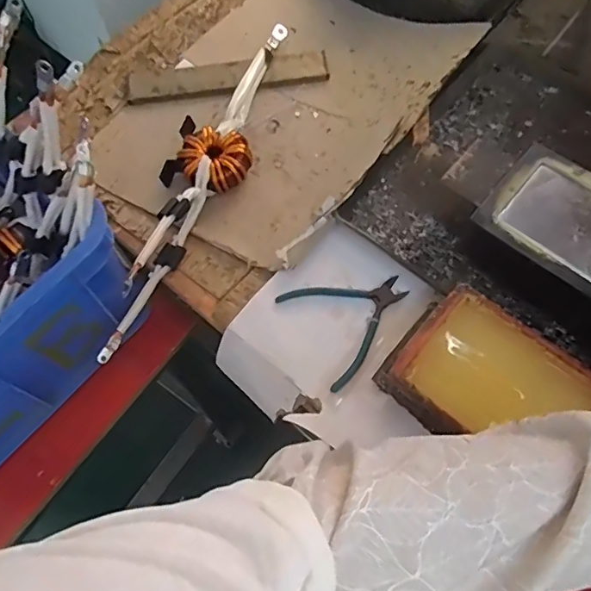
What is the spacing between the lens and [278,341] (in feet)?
1.944

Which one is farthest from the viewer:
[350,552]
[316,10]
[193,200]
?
[316,10]

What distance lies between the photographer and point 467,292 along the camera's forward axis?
1.746ft

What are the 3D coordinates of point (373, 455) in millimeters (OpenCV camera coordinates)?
(42, 85, 275)

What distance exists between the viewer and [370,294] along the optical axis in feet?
1.986

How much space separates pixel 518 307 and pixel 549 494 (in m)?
0.338

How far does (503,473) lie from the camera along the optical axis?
28.9 centimetres

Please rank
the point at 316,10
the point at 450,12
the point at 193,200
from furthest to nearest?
the point at 316,10 → the point at 450,12 → the point at 193,200

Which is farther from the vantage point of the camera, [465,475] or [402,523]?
[465,475]

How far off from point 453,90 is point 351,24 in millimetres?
233

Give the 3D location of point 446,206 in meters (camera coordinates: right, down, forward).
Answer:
(0.194, -0.114, 0.651)

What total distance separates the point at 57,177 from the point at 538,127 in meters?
0.620

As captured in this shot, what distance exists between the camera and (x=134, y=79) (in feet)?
2.609

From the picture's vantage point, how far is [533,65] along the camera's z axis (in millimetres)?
765

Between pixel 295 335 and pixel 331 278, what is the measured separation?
8.1cm

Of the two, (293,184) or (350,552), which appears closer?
(350,552)

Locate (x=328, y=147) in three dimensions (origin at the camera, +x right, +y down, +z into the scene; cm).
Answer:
(4.8, -21.1, 72.9)

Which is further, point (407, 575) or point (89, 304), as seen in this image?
point (89, 304)

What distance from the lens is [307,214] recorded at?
686mm

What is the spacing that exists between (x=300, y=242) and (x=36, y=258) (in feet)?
0.989

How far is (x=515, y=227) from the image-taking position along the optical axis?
21.31 inches

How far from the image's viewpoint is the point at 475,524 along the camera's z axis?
0.269 m

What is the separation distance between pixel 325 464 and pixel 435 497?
0.059 meters
